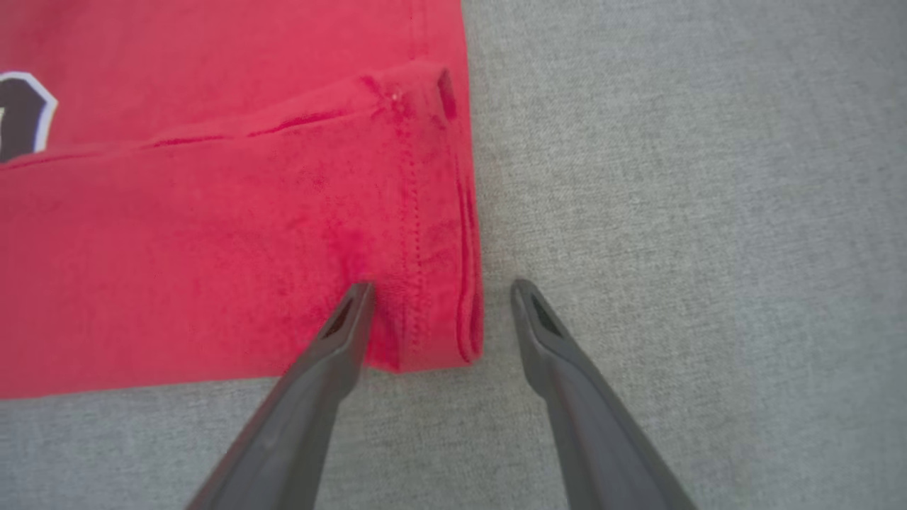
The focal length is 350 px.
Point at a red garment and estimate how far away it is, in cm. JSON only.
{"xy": [193, 238], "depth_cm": 10.9}
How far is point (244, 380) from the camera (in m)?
0.108
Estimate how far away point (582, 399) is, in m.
0.070
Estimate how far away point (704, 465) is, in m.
0.100
